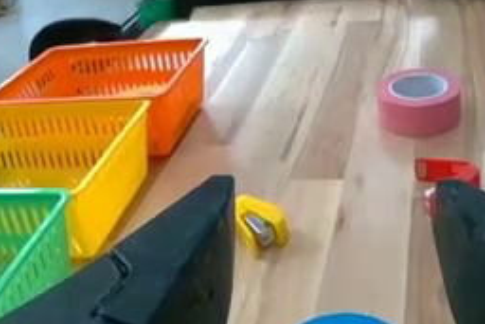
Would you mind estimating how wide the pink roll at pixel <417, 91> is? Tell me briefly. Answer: Just about 5.8 cm.
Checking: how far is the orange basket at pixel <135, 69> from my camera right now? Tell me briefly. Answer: Looks like 53.9 cm.
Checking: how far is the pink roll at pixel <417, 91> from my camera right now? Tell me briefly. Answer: 46.5 cm from the camera.
